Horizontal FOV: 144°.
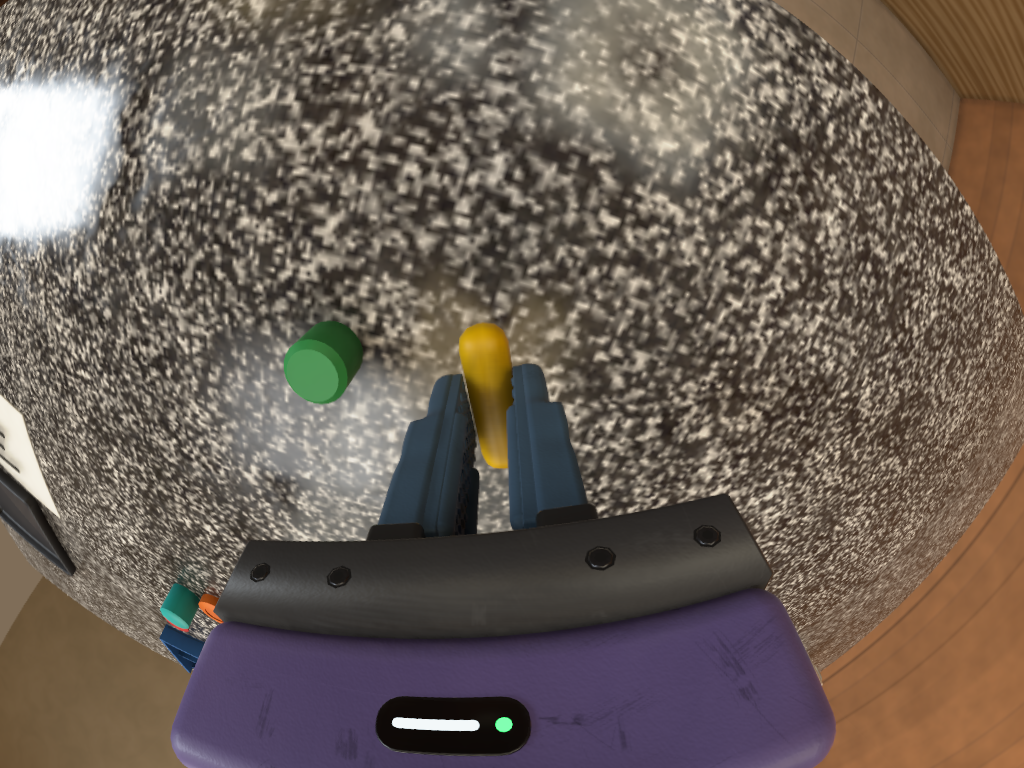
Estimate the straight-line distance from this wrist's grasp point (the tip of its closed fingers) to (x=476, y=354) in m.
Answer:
0.024

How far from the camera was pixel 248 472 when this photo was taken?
27.9 centimetres

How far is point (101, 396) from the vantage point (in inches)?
9.47

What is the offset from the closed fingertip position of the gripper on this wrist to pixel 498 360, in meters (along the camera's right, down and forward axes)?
(0.002, -0.015, -0.014)

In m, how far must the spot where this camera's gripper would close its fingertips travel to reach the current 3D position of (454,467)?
0.055

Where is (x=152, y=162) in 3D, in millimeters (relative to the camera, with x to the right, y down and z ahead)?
(-235, -145, 163)

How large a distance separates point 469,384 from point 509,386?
0.014m

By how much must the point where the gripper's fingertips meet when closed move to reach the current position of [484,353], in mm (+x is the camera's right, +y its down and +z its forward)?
(-2, -17, -16)

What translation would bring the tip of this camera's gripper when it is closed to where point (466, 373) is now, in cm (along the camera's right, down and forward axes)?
(-0.9, -1.0, -1.0)

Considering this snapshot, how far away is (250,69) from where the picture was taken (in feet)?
0.485

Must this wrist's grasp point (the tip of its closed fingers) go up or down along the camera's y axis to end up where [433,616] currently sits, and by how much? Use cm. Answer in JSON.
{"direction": "down", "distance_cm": 2.7}

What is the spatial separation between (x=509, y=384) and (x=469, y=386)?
14 millimetres

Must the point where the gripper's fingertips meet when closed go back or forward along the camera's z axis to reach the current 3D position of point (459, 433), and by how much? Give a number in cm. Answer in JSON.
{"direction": "back", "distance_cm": 3.9}

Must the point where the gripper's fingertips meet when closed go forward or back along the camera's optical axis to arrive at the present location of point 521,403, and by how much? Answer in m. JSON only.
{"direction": "back", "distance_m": 0.031}

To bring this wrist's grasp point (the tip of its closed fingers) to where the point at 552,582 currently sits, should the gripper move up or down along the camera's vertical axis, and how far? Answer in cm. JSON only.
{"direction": "down", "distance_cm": 2.2}

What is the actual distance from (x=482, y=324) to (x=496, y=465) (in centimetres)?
5.7

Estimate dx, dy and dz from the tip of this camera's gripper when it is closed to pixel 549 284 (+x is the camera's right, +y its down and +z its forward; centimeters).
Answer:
(2.8, -6.2, 6.6)

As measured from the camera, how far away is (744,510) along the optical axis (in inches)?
12.45

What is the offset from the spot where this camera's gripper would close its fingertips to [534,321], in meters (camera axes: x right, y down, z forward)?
(0.020, -0.042, 0.076)

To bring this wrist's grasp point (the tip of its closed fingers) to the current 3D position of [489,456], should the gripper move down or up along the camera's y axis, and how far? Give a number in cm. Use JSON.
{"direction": "down", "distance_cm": 2.2}
